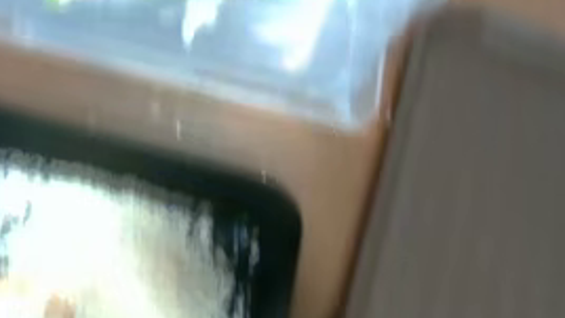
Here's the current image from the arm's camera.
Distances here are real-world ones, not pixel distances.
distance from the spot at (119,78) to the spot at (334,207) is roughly 14.0 cm
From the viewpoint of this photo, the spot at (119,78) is 38.4 cm away.
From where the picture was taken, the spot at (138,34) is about 38.7 cm away.
